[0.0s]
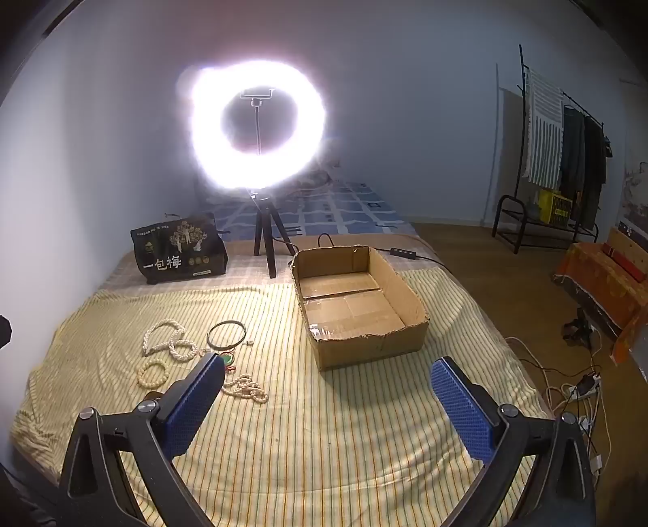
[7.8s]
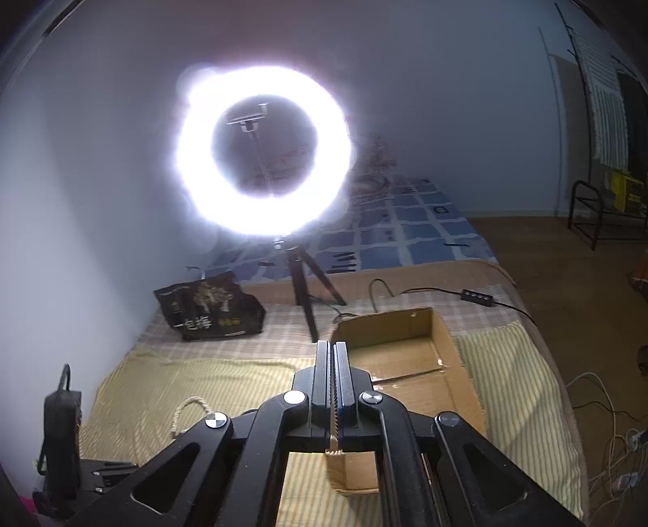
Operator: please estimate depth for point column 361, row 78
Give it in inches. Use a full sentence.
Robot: From the viewpoint of this photo, point column 361, row 78 is 44.4 inches away.
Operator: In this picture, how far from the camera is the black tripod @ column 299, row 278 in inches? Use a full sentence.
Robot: From the viewpoint of this photo, the black tripod @ column 299, row 278 is 17.6 inches away.
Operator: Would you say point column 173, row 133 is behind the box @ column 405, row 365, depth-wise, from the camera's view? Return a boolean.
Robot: True
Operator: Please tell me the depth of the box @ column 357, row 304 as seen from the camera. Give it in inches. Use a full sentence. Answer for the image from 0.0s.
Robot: Seen from the camera, the box @ column 357, row 304 lies at a depth of 17.9 inches.
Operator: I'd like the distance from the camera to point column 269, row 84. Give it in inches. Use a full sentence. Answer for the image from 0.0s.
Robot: Point column 269, row 84 sits 14.6 inches from the camera.
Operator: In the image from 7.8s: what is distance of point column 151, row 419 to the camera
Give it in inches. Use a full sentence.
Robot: Measured from the camera, point column 151, row 419 is 13.5 inches away.
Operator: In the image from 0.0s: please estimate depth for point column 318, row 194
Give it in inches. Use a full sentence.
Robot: Seen from the camera, point column 318, row 194 lies at a depth of 51.1 inches.
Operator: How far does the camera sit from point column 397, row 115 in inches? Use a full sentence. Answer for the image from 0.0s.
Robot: Point column 397, row 115 appears at a camera distance of 57.2 inches.
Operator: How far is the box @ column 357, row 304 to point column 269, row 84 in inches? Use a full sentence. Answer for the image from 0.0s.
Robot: In the real scene, the box @ column 357, row 304 and point column 269, row 84 are separated by 18.5 inches, point to point.
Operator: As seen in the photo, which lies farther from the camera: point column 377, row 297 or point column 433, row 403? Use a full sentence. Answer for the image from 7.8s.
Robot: Between point column 377, row 297 and point column 433, row 403, the one lying at greater depth is point column 377, row 297.
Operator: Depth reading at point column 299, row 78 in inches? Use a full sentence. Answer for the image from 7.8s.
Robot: Point column 299, row 78 sits 9.9 inches from the camera.
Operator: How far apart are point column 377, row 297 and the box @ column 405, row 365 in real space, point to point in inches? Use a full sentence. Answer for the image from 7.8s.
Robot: The segment joining point column 377, row 297 and the box @ column 405, row 365 has a length of 7.5 inches.
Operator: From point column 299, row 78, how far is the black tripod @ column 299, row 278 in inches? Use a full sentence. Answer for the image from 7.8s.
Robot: The Euclidean distance from point column 299, row 78 to the black tripod @ column 299, row 278 measures 13.1 inches.
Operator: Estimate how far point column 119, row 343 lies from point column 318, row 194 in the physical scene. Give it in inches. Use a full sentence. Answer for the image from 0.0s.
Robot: In the real scene, point column 318, row 194 and point column 119, row 343 are separated by 46.3 inches, point to point.
